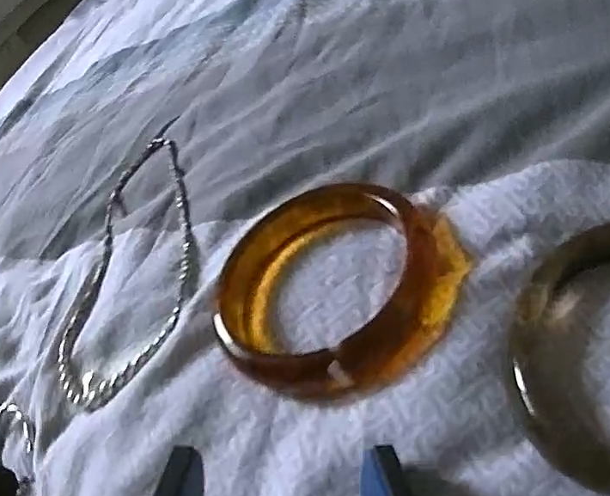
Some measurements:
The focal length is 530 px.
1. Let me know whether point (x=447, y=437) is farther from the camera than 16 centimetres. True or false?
False
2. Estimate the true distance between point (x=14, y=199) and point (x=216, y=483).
Best guess: 33.2 centimetres.
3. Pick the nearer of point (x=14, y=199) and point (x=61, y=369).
The closer one is point (x=61, y=369).
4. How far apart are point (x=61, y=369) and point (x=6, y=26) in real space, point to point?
It comes to 159.7 centimetres.
